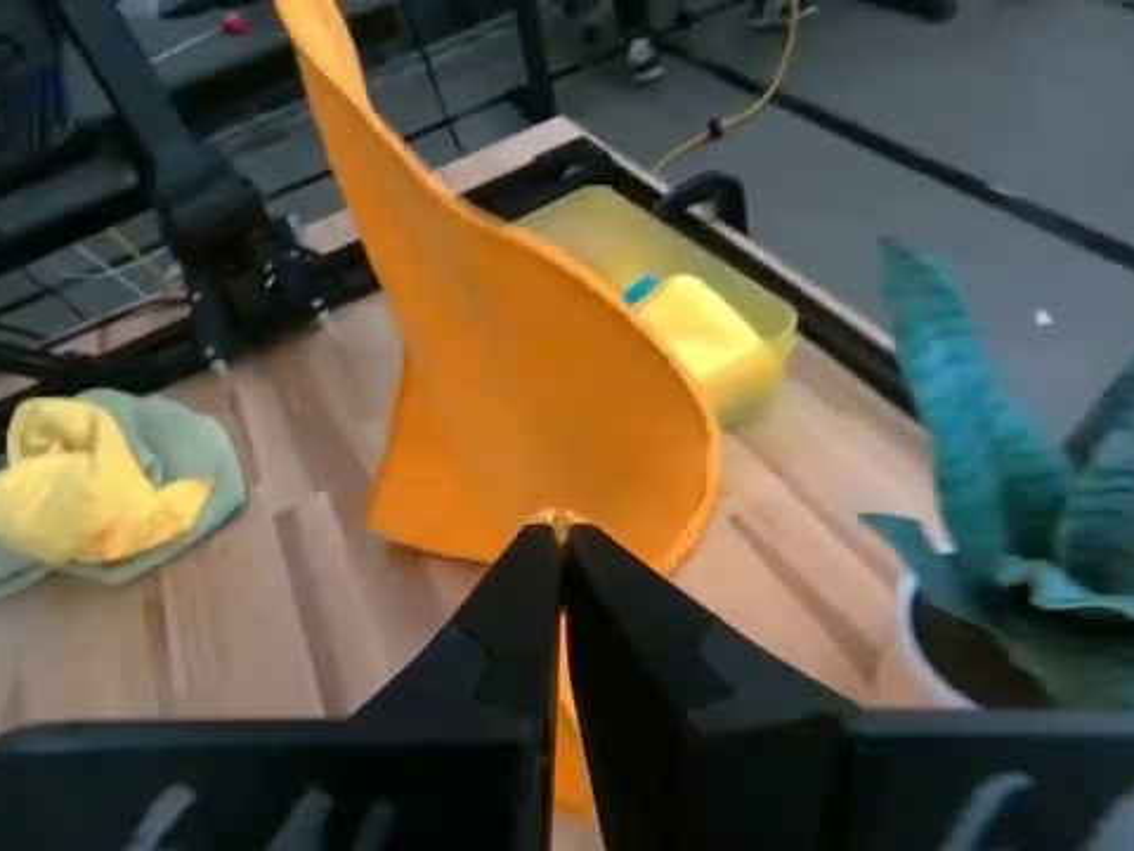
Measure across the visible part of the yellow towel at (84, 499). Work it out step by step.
True span ~ 11.1 cm
Opposite edges: (45, 562), (124, 436)
Span in the image = sqrt((124 - 45)**2 + (562 - 436)**2) = 149 px
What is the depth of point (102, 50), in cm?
57.5
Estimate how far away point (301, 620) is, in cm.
49.3
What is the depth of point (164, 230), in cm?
63.5
